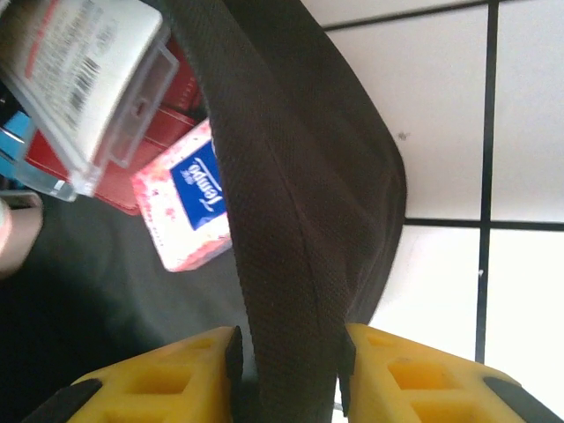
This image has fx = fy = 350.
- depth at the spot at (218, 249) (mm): 161
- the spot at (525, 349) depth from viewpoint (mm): 152
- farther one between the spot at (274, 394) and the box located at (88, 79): box located at (88, 79)
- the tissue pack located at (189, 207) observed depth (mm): 155
